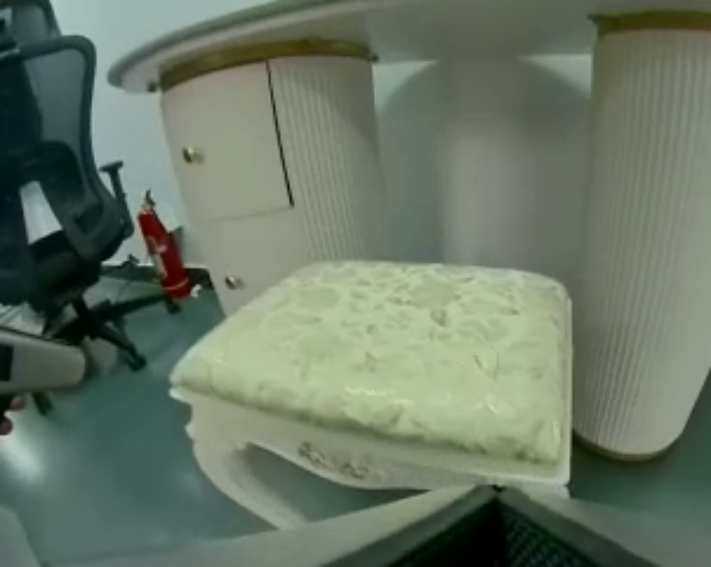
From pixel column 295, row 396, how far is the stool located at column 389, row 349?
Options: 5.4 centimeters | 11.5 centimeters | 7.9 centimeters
7.9 centimeters
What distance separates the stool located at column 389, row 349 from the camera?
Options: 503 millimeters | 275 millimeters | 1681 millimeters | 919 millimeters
275 millimeters
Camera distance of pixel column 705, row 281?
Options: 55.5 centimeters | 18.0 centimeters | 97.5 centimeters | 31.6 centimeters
31.6 centimeters
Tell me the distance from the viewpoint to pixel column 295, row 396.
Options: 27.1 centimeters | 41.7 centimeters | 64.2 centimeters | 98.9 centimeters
27.1 centimeters
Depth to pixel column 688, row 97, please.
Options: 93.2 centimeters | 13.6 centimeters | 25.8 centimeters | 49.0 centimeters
25.8 centimeters
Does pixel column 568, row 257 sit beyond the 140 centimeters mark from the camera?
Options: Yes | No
No
